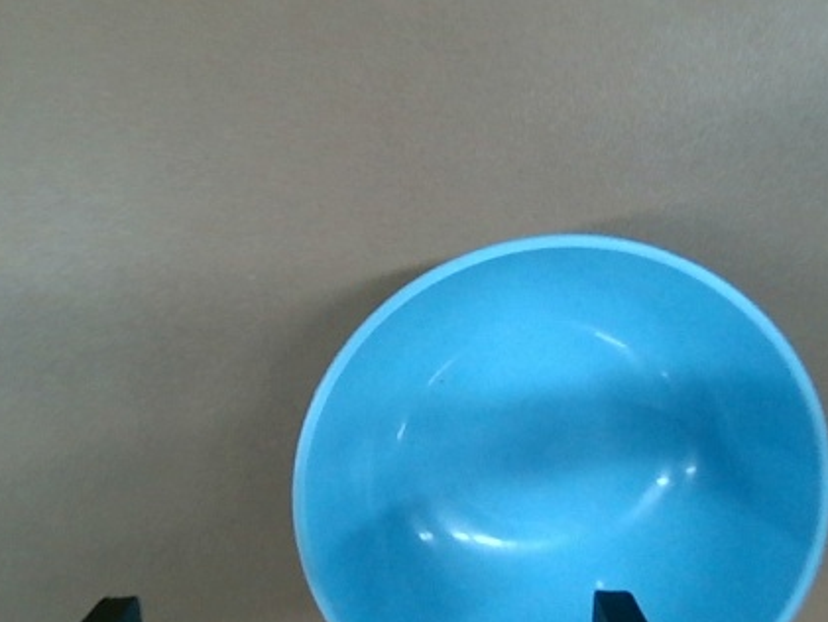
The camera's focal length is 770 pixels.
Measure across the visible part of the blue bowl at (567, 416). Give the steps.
Real size ≈ 14.1 cm
Edge pixels: (314, 597), (805, 373)
Size in pixels = sqrt((805 - 314)^2 + (597 - 373)^2) = 540 px
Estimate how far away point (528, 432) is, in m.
0.244
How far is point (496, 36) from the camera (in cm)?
22.5
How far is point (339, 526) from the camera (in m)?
0.220
